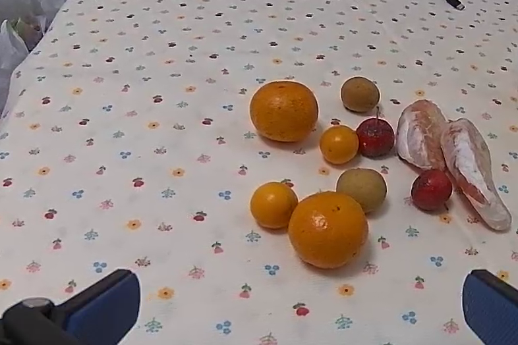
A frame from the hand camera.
**Question:** So that the arms' paths don't cross, which object should the left-hand arm in the image handle, the large orange at <328, 222> or the red fruit at <431, 189>?
**Answer:** the large orange

**Question:** If this image were split down the middle into two tiles, which tile would hold the red fruit at <431, 189>, left or right?
**Answer:** right

